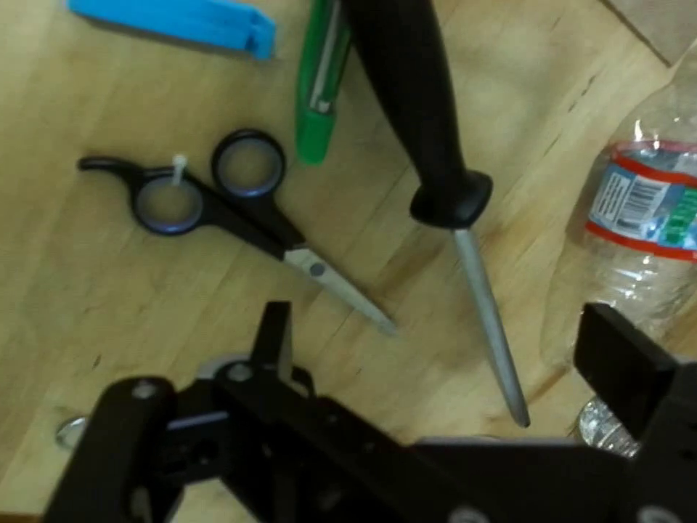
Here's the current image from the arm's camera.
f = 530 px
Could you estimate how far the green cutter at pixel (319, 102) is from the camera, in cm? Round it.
approx. 18cm
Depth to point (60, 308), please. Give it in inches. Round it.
approx. 9in
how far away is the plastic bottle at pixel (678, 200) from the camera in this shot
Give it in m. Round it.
approx. 0.24m
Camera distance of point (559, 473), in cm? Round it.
approx. 9cm
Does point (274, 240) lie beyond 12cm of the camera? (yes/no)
yes
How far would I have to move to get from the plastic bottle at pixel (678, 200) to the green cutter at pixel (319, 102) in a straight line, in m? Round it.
approx. 0.17m
